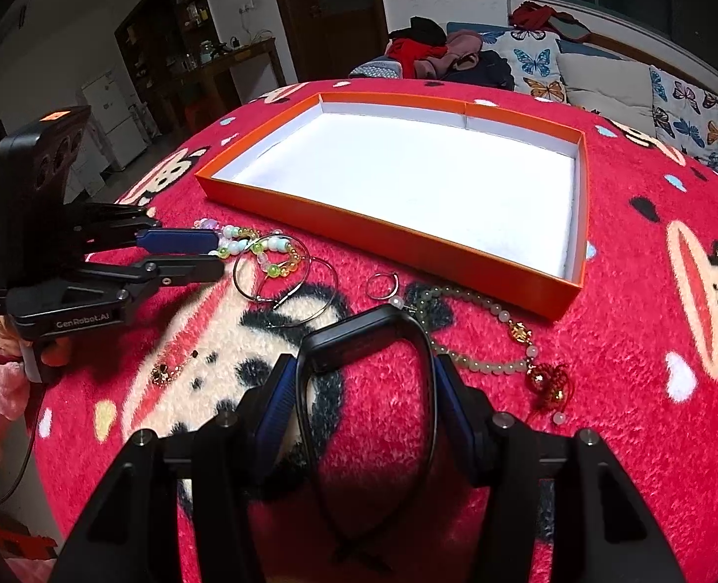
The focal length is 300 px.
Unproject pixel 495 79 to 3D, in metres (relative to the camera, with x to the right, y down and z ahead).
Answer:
(0.600, -0.939, 0.999)

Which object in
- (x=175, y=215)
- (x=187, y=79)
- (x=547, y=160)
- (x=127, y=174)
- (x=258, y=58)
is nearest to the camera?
(x=547, y=160)

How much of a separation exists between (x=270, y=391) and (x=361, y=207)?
14.5 cm

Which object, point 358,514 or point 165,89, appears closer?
point 358,514

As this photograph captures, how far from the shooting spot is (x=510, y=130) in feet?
0.739

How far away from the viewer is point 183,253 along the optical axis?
187 millimetres

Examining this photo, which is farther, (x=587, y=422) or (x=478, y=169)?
(x=478, y=169)

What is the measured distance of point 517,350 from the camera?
5.03 inches

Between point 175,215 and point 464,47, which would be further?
point 464,47

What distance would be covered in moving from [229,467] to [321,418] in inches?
2.63

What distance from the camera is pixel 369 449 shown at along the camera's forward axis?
111 millimetres

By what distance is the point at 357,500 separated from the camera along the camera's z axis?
0.098 metres

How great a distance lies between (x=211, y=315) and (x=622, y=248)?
0.900 ft

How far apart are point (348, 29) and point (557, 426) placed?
2.537m

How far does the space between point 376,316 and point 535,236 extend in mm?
117

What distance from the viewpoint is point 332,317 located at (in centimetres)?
15.4

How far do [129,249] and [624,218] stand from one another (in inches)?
17.72

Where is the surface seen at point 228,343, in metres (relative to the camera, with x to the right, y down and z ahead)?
(-0.072, 0.029, 0.155)

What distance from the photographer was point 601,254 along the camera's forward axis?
14.9 centimetres

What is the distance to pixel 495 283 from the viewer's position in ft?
0.433

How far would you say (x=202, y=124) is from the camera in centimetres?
214.9

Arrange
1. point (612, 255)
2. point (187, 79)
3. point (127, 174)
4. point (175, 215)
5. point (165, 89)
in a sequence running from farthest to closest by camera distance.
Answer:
point (127, 174), point (165, 89), point (187, 79), point (175, 215), point (612, 255)

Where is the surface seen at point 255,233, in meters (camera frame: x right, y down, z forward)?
(-0.072, -0.040, 0.200)
